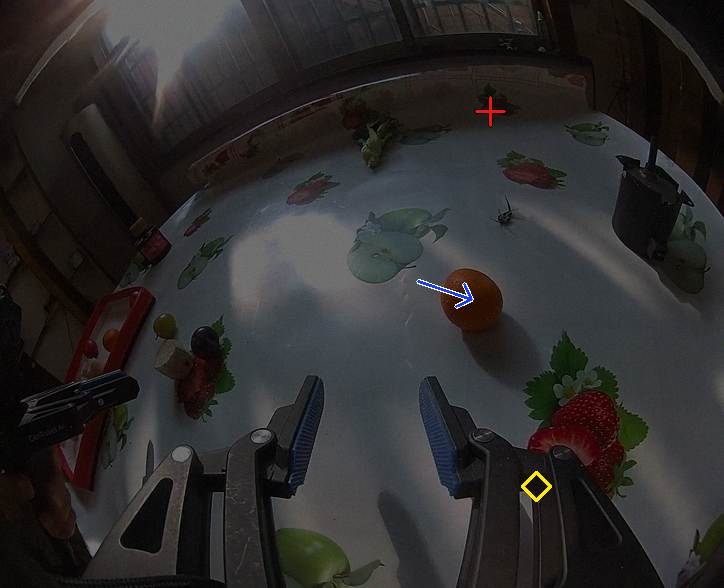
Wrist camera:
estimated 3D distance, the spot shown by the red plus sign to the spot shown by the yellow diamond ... 531 mm
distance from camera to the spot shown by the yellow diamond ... 57 mm
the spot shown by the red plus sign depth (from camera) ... 361 mm
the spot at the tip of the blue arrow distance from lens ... 137 mm
